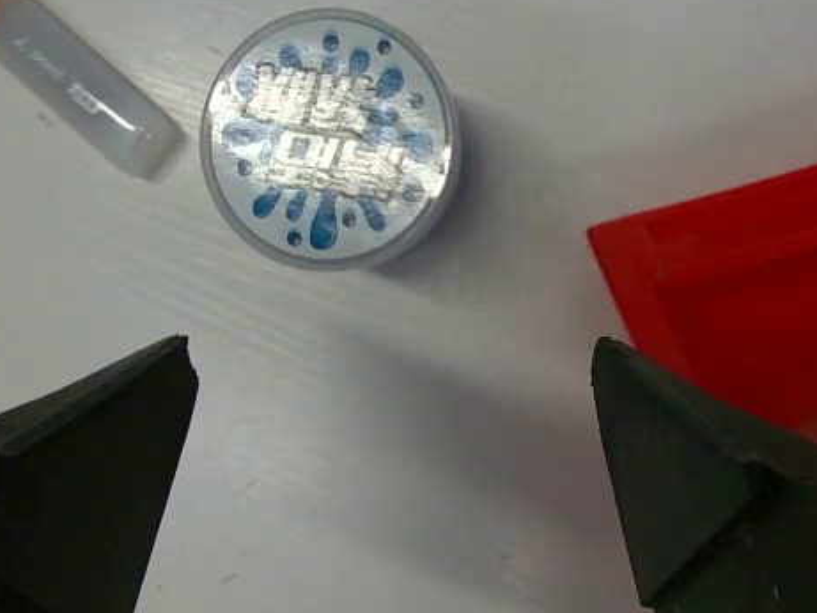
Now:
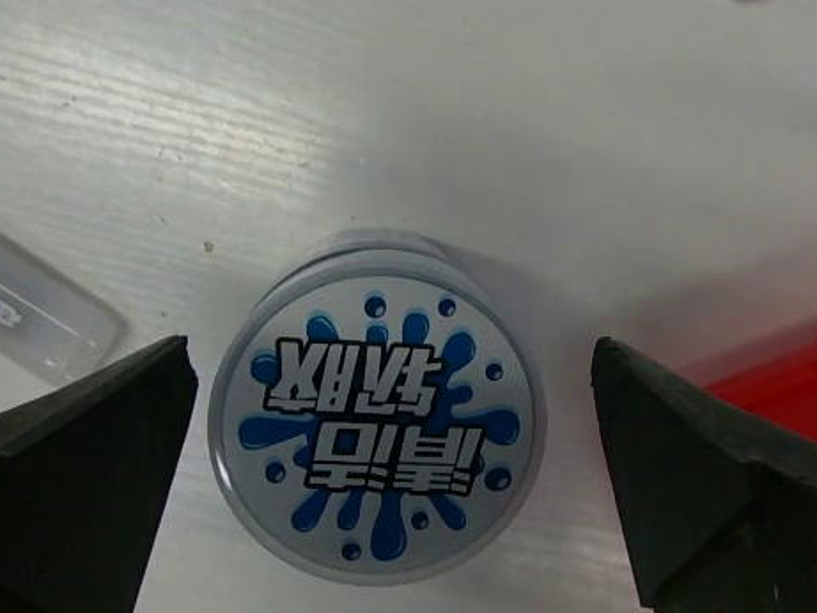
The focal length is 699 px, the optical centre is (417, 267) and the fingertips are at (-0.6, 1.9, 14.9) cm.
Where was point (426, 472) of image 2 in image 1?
[357, 180]
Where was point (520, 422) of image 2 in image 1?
[435, 145]
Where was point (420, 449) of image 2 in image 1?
[355, 158]
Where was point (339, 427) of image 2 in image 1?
[295, 136]
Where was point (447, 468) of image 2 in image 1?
[373, 178]
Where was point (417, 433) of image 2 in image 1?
[353, 146]
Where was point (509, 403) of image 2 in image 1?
[429, 129]
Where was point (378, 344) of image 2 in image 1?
[330, 72]
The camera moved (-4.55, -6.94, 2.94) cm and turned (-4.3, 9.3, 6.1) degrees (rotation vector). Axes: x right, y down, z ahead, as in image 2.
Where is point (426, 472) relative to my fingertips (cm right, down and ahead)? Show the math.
Match in image 1: (357, 180)
Lens distortion: small
Corrected for the turn = (357, 180) rotated by (4.3, -9.3, -6.1) degrees = (226, 136)
Disparity in y = 136 - 472 = -336 px
Pixels from centre = 136 - 267 = -131 px
Depth = (focal length * move down - pixels from centre * move ahead) / disparity = (699 * (-6.94) - (-131) * 2.94) / (-336) = (-4851.06 - (-385.14)) / (-336) = -4465.92 / (-336) = 13.3 cm
Right of the camera = (x - centre x) * depth / focal length = (426 - 417) * 13.3 / 699 = 0.2 cm
Down from the camera = (y - centre y) * depth / focal length = (472 - 267) * 13.3 / 699 = 3.9 cm
From the fingertips = (right, down, depth) - fingertips = (0.2, 3.9, 13.3) - (-0.6, 1.9, 14.9) = (0.8, 2.0, -1.6) cm
If I closed now, would that point be between the fingertips? maybe
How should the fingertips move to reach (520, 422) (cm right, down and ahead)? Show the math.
Match in image 1: (435, 145)
Lens distortion: small
Corrected for the turn = (435, 145) rotated by (4.3, -9.3, -6.1) degrees = (304, 93)
Disparity in y = 93 - 422 = -329 px
Pixels from centre = 93 - 267 = -174 px
Depth = (focal length * move down - pixels from centre * move ahead) / disparity = (699 * (-6.94) - (-174) * 2.94) / (-329) = (-4851.06 - (-511.56)) / (-329) = -4339.5 / (-329) = 13.2 cm
Right of the camera = (x - centre x) * depth / focal length = (520 - 417) * 13.2 / 699 = 1.9 cm
Down from the camera = (y - centre y) * depth / focal length = (422 - 267) * 13.2 / 699 = 2.9 cm
From the fingertips = (right, down, depth) - fingertips = (1.9, 2.9, 13.2) - (-0.6, 1.9, 14.9) = (2.5, 1.0, -1.7) cm
If I closed now, would that point be between the fingertips? maybe
